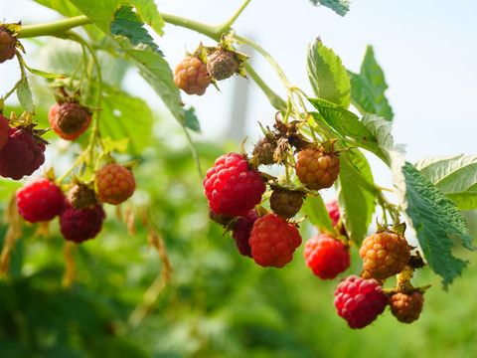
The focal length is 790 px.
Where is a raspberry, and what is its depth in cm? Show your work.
Location: (233, 186)
Edge pixels: (219, 157), (245, 214)
Span in pixels = sqrt((245 - 219)^2 + (214 - 157)^2) = 63 px
True span: about 2.1 cm
Distance = focal length * true span / span in pixels = 790 * 2.1 / 63 = 26.3 cm
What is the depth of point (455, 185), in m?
0.273
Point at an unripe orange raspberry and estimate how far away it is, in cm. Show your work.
Location: (385, 255)
Edge pixels: (363, 263), (408, 246)
Span in pixels = sqrt((408 - 363)^2 + (263 - 246)^2) = 48 px
True span: about 1.6 cm
Distance = focal length * true span / span in pixels = 790 * 1.6 / 48 = 26.3 cm
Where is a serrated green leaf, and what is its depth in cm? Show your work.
Location: (433, 222)
Edge pixels: (404, 163), (458, 274)
Span in pixels = sqrt((458 - 404)^2 + (274 - 163)^2) = 123 px
True span: about 3.7 cm
Distance = focal length * true span / span in pixels = 790 * 3.7 / 123 = 23.8 cm
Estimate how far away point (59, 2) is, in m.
0.327
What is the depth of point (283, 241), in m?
0.265
